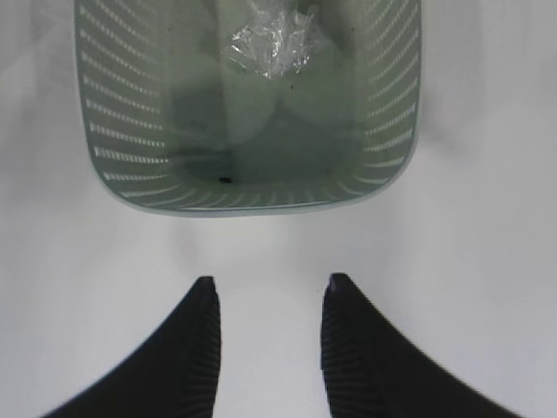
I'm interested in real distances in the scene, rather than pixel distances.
- how far away is the spot at (99, 366) from the spot at (313, 13)
Roughly is fine.
- about 256 millimeters
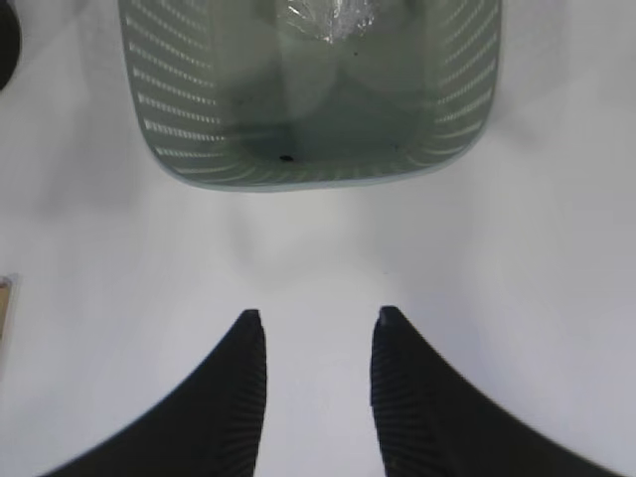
- how far away is the spot at (593, 139) from the spot at (580, 137)
Roughly is fine.
- about 7 millimeters
